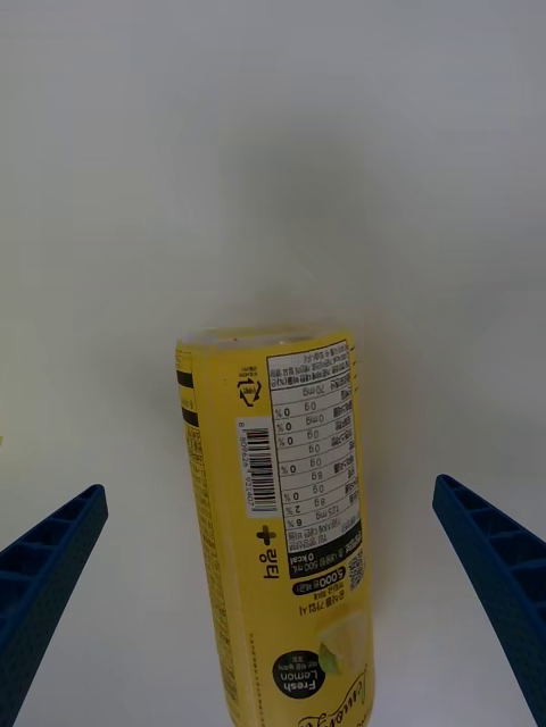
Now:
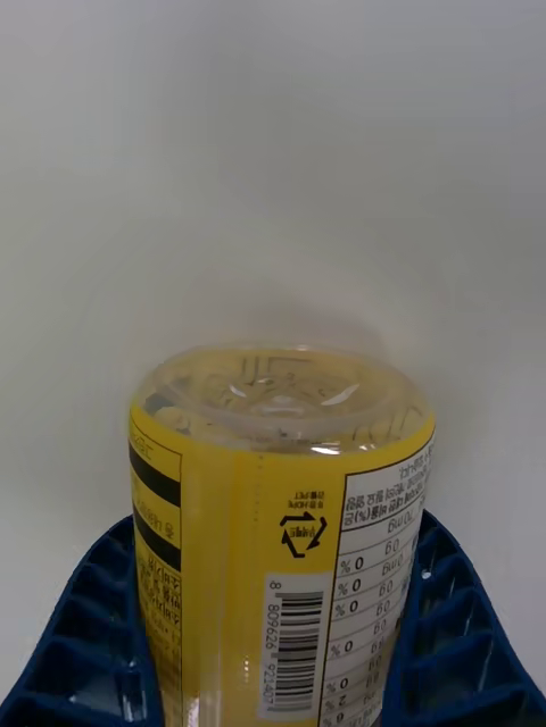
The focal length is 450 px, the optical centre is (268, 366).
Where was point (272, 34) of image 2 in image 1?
[254, 136]
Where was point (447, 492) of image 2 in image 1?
[405, 420]
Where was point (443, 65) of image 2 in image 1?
[353, 137]
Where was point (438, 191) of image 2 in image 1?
[363, 211]
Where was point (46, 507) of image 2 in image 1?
[141, 457]
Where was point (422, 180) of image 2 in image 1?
[352, 206]
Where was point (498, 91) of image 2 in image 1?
[389, 146]
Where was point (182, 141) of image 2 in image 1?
[210, 204]
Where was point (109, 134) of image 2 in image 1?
[169, 206]
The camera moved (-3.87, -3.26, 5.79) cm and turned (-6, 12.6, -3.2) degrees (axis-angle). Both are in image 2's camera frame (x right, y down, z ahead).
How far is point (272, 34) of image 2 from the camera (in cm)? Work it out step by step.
Same point in image 1: (254, 136)
Lens distortion: too large to triangulate
Depth by eye ≈ 10.6 cm
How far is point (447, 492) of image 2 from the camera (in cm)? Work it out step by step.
Same point in image 1: (405, 420)
Lens distortion: small
Corrected for the turn = (405, 420) rotated by (6, -12.6, 3.2) degrees = (300, 376)
Disparity in x = 300 − 447 = -147 px
Pixels from centre = 300 − 268 = 32 px
Depth = (focal length × move right − pixels from centre × move ahead) / disparity = (450 × (-3.87) − 32 × 5.79) / (-147) = (-1741.5 − 185.28) / (-147) = -1926.78 / (-147) = 13.1 cm
